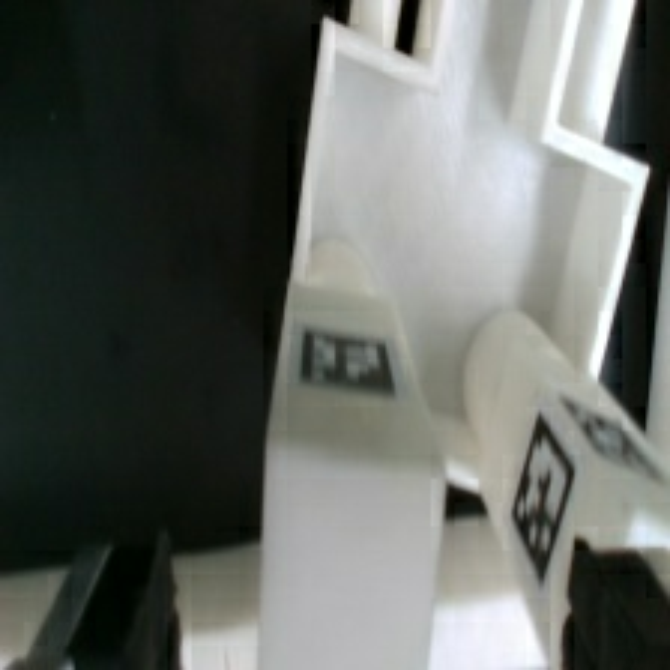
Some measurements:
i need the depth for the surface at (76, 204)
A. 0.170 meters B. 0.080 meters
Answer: A
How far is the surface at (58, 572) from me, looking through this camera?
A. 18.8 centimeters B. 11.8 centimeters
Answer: A
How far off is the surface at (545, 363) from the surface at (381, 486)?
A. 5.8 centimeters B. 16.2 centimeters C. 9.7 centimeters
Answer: C
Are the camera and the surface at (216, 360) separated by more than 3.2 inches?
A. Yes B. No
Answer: A
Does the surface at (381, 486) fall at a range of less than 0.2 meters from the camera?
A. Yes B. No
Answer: A
